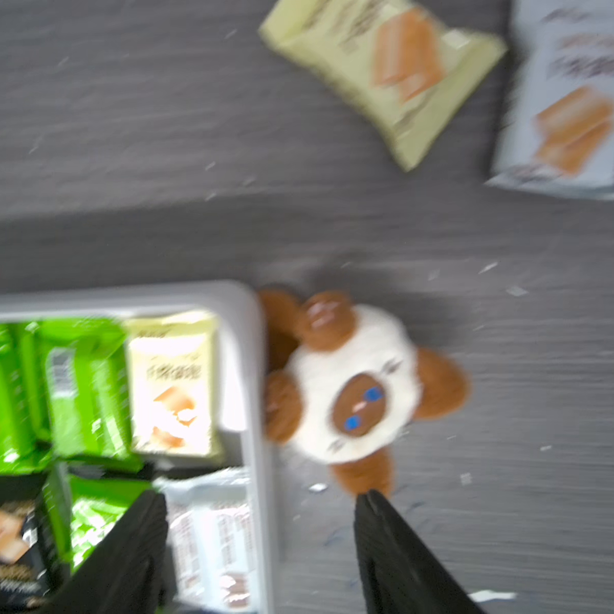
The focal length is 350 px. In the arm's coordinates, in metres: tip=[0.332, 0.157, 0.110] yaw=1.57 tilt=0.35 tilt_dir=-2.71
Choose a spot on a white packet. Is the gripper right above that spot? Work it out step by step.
White packet: pixel (579, 41)
Spot straight below the gripper: (294, 408)
Error right in the picture ~ 0.113 m
Error up in the picture ~ 0.144 m
Picture right, in the arm's axes = (cos(yaw), sin(yaw)) = (cos(1.57), sin(1.57)) = (0.001, 1.000)
Picture up, in the arm's axes = (-sin(yaw), cos(yaw)) = (-1.000, 0.001)
Move = error right * picture right + error up * picture up = 0.113 * (0.001, 1.000) + 0.144 * (-1.000, 0.001) = (-0.144, 0.113) m
New position = tip + move = (0.332, 0.157) + (-0.144, 0.113) = (0.188, 0.270) m
Length of the move = sqrt((-0.144)**2 + 0.113**2) = 0.183 m
Lined up (within 0.02 m)? 0.183 >= 0.02, so no
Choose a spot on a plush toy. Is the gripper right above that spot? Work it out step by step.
Plush toy: pixel (354, 380)
Spot straight below the gripper: (294, 408)
Error right in the picture ~ 0.026 m
Error up in the picture ~ 0.013 m
Picture right, in the arm's axes = (cos(yaw), sin(yaw)) = (cos(1.57), sin(1.57)) = (0.001, 1.000)
Picture up, in the arm's axes = (-sin(yaw), cos(yaw)) = (-1.000, 0.001)
Move = error right * picture right + error up * picture up = 0.026 * (0.001, 1.000) + 0.013 * (-1.000, 0.001) = (-0.013, 0.026) m
New position = tip + move = (0.332, 0.157) + (-0.013, 0.026) = (0.319, 0.183) m
Length of the move = sqrt((-0.013)**2 + 0.026**2) = 0.029 m
Lined up (within 0.02 m)? 0.029 >= 0.02, so no
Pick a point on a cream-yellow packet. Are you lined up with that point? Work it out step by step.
Cream-yellow packet: pixel (402, 67)
Spot straight below the gripper: (294, 408)
Error right in the picture ~ 0.043 m
Error up in the picture ~ 0.137 m
Picture right, in the arm's axes = (cos(yaw), sin(yaw)) = (cos(1.57), sin(1.57)) = (0.001, 1.000)
Picture up, in the arm's axes = (-sin(yaw), cos(yaw)) = (-1.000, 0.001)
Move = error right * picture right + error up * picture up = 0.043 * (0.001, 1.000) + 0.137 * (-1.000, 0.001) = (-0.137, 0.043) m
New position = tip + move = (0.332, 0.157) + (-0.137, 0.043) = (0.195, 0.200) m
Length of the move = sqrt((-0.137)**2 + 0.043**2) = 0.144 m
Lined up (within 0.02 m)? 0.144 >= 0.02, so no
